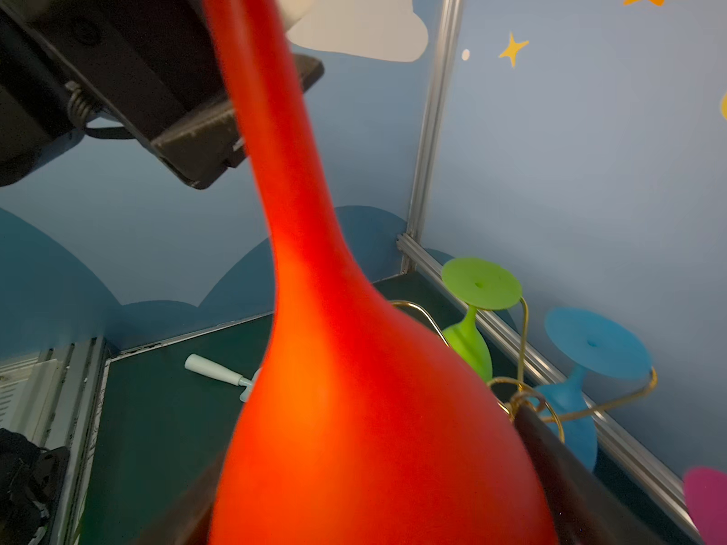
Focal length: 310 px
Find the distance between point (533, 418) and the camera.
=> Maybe 7.7 cm.
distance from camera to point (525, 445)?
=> 7.4 cm from the camera.
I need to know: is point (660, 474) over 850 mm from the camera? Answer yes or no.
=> No.
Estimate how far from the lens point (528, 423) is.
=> The depth is 7.6 cm.
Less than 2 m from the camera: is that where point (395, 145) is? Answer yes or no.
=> Yes.
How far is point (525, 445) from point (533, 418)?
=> About 0.7 cm apart.
